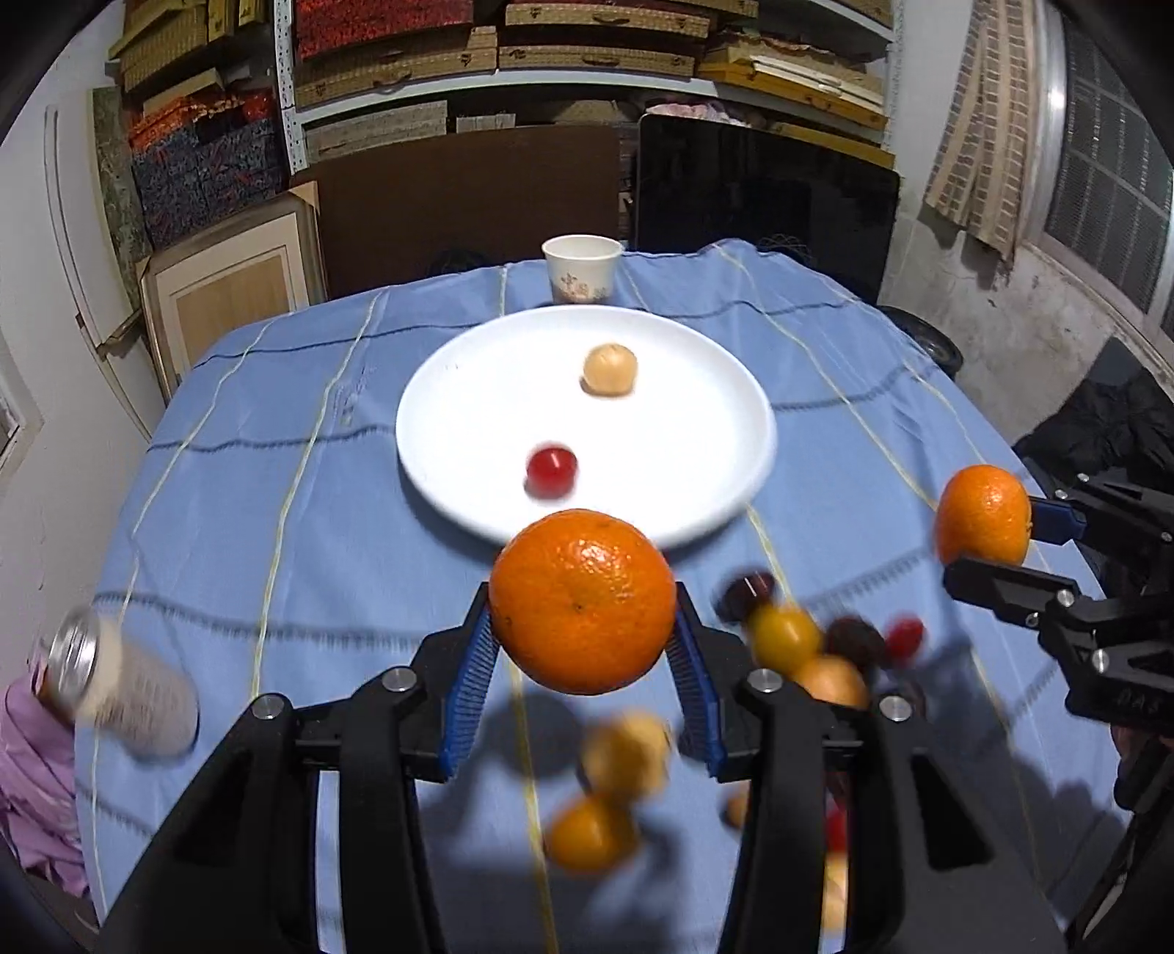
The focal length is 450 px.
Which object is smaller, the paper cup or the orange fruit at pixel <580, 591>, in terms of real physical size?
the orange fruit
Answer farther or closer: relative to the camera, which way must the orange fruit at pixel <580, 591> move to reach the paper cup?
farther
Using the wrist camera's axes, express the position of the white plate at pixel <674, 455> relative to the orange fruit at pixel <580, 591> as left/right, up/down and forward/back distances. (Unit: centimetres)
6.5 cm to the right, 4.3 cm up, 21.2 cm forward
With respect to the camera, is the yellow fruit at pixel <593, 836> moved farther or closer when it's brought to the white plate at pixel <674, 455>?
farther
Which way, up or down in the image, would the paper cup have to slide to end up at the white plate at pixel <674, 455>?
down
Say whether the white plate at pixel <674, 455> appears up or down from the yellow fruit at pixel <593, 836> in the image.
up
